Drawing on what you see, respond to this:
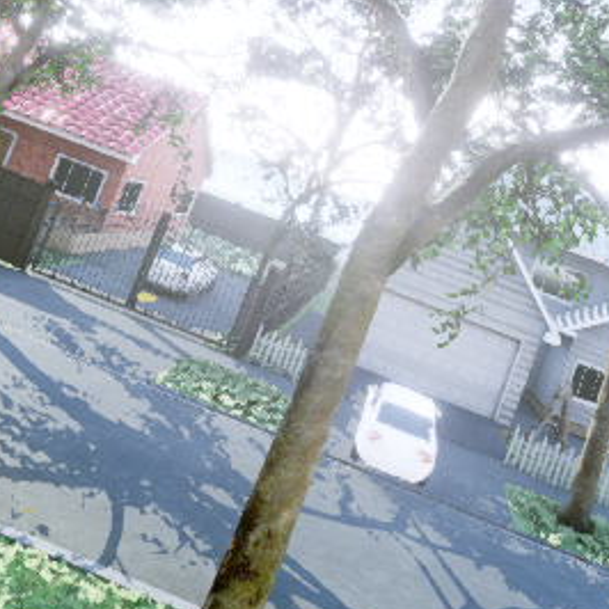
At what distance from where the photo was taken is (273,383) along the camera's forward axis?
786 inches

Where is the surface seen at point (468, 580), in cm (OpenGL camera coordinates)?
(283, -444, -1333)

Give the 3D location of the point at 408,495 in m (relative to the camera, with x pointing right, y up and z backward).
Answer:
(2.25, -3.76, -16.19)

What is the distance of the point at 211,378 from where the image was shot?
18597 mm

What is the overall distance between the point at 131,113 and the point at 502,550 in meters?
20.6

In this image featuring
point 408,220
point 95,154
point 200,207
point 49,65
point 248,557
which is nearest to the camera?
point 408,220

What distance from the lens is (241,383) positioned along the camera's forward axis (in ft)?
61.8

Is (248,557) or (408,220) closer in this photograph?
(408,220)

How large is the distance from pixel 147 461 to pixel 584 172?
8516 millimetres

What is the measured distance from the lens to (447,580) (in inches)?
514

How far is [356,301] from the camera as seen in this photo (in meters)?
7.20

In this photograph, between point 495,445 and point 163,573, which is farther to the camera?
point 495,445

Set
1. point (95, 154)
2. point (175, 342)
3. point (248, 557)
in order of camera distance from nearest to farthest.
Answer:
point (248, 557), point (175, 342), point (95, 154)

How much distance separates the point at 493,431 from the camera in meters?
21.5

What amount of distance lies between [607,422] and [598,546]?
2.58 meters

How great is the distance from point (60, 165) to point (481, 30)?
22.8m

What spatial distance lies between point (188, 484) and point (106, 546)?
256 centimetres

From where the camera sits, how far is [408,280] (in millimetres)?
21982

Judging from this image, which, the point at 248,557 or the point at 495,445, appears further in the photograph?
the point at 495,445

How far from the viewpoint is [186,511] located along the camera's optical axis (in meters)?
12.2

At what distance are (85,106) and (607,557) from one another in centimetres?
2235

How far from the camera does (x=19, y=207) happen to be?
21.4 m

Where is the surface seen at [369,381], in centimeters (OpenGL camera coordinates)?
(197, -199, -2182)
